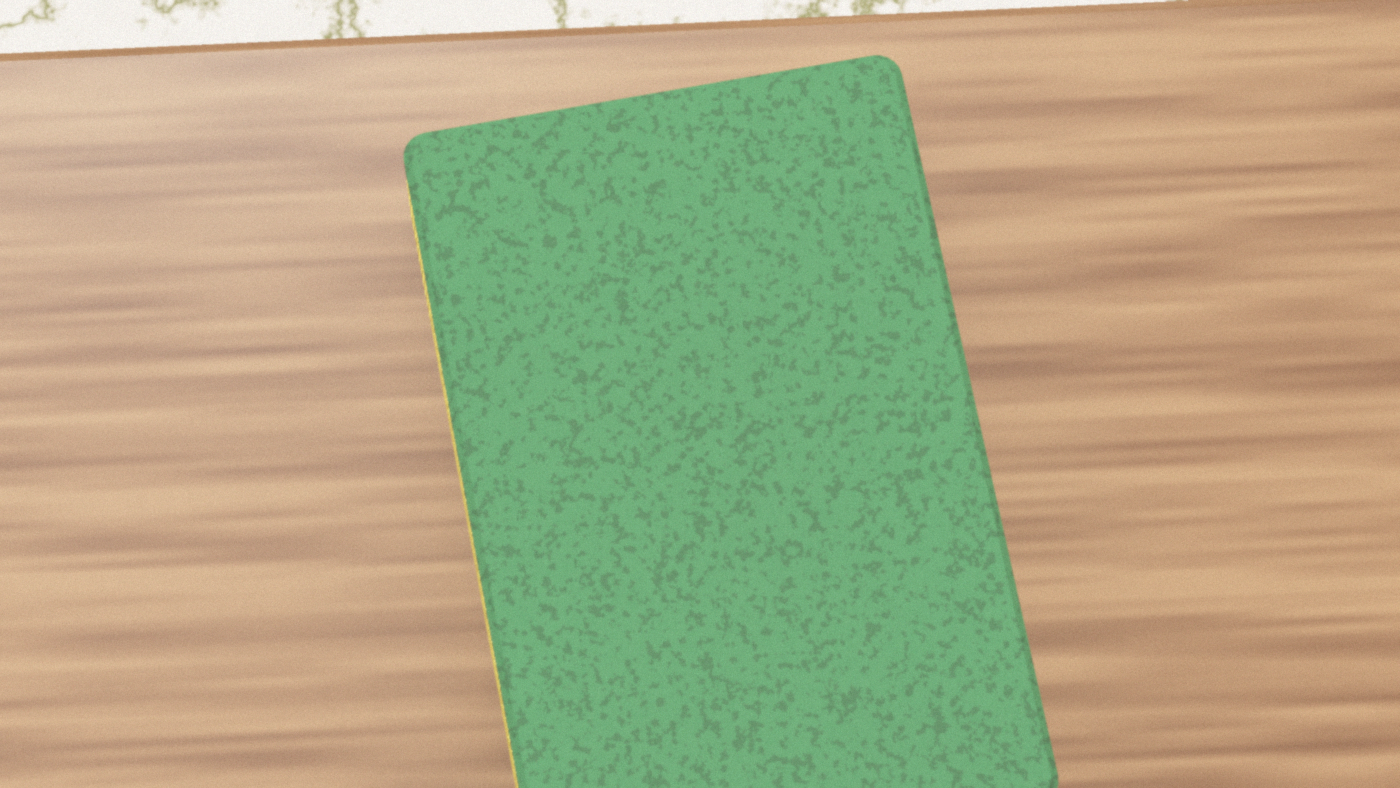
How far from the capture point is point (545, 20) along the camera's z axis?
1463 mm

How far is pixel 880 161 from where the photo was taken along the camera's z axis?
0.51 metres

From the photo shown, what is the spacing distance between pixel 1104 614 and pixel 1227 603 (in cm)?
1.6

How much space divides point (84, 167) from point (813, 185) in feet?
0.32

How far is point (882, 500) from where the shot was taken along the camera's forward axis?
498mm

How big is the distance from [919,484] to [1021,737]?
3.3 centimetres

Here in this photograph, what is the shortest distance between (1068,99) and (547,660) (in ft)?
0.35

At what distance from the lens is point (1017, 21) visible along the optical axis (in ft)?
1.78

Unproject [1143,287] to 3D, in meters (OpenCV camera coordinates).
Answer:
(0.057, -0.014, 0.533)

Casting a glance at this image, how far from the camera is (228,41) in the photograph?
145.8 centimetres

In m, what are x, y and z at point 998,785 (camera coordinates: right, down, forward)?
(0.035, 0.046, 0.488)

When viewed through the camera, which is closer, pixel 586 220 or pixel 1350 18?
pixel 586 220

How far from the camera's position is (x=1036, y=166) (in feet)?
1.76

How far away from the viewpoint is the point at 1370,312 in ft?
1.75

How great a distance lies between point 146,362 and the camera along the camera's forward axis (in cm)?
52.7

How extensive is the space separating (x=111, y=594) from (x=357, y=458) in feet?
0.12

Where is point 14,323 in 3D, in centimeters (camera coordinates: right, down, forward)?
(-8.7, -0.9, 52.8)

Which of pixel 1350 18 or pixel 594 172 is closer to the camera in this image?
pixel 594 172

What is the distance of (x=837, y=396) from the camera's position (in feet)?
1.65

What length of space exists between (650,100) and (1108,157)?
6.4 centimetres
